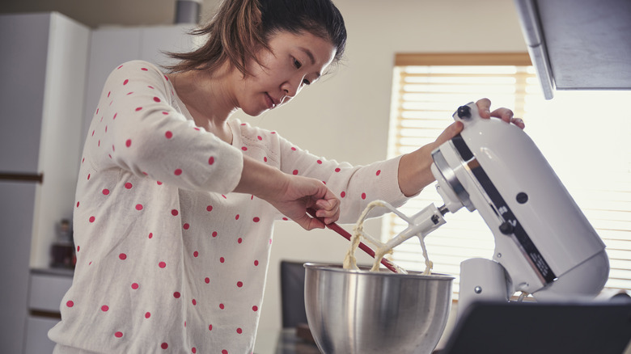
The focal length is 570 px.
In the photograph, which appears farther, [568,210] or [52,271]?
[52,271]

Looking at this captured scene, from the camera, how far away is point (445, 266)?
10.4 ft

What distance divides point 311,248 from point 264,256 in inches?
91.7

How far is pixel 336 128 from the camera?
337 cm

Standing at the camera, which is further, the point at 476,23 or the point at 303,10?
the point at 476,23

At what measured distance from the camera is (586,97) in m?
3.00

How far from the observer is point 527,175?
737mm

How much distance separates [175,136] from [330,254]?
105 inches

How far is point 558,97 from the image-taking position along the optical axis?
304 centimetres

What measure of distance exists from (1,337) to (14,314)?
0.60 feet

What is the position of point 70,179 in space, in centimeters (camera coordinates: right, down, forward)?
(-140, 1, 329)

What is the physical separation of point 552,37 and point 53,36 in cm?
294

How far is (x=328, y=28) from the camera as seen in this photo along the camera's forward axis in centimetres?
101

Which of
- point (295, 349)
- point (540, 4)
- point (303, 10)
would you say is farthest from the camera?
point (295, 349)

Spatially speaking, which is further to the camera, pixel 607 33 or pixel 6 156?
pixel 6 156

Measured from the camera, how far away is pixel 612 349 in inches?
23.2

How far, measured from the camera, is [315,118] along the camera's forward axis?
3412 millimetres

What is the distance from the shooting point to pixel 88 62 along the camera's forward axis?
10.9 ft

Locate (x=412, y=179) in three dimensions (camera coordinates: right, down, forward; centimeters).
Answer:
(18, 1, 104)

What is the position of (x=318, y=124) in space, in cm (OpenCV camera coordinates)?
(2, -31, 340)

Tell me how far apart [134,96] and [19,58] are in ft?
9.18

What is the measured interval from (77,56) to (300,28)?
267cm

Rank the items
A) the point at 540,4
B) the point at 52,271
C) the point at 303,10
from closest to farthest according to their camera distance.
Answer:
1. the point at 540,4
2. the point at 303,10
3. the point at 52,271
